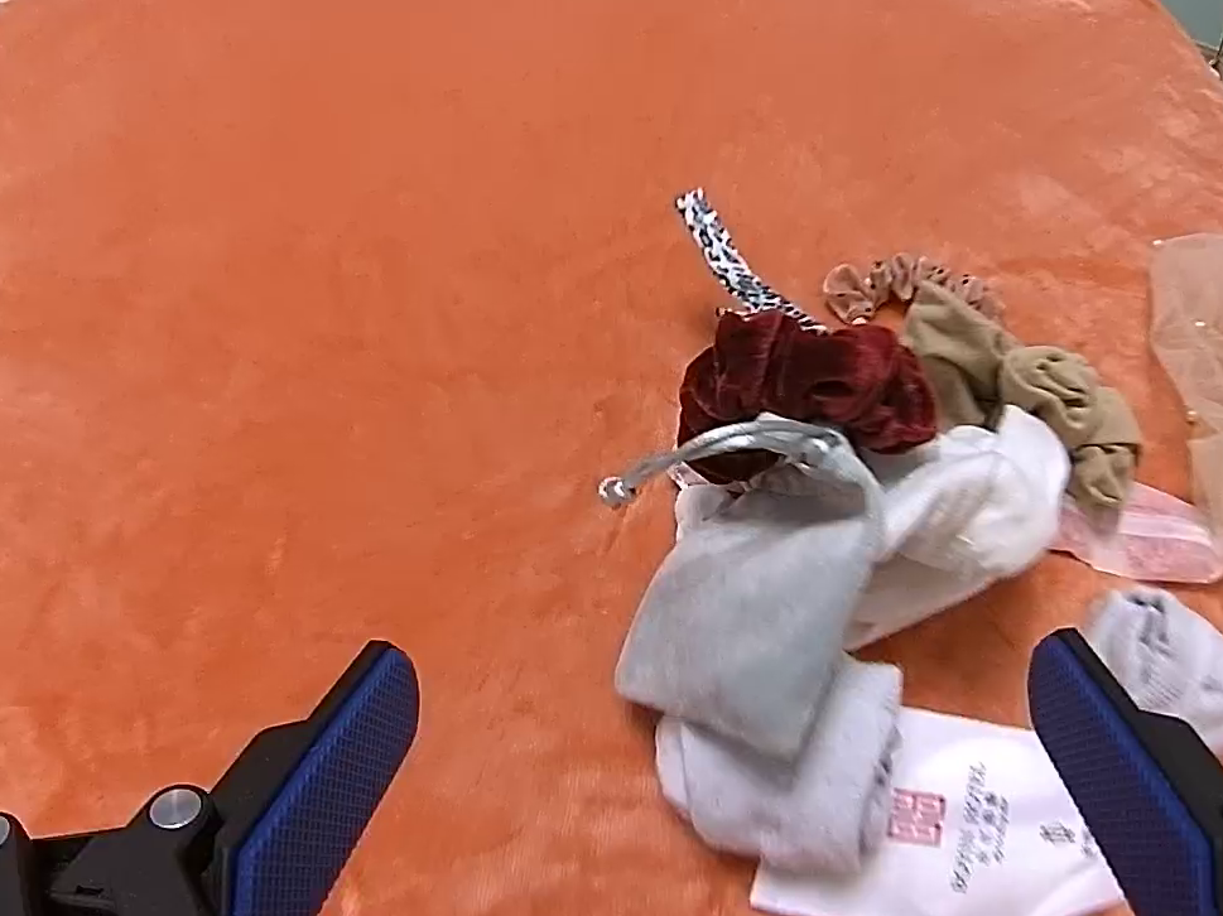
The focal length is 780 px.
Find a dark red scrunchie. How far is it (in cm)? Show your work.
Position in the image: (804, 380)
Edge pixels: (685, 374), (931, 388)
Size in the image = sqrt((931 - 685)^2 + (388 - 374)^2) = 246 px
True size ≈ 6.2 cm
Distance = focal length * true size / size in the image = 780 * 6.2 / 246 = 19.7 cm
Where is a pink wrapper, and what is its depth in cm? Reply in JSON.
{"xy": [1158, 544], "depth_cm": 25.5}
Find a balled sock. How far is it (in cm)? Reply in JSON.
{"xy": [1183, 657], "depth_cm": 18.6}
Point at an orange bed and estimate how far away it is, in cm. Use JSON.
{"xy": [274, 254], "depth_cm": 32.3}
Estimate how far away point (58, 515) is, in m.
0.232
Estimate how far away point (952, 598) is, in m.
0.212
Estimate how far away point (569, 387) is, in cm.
28.6
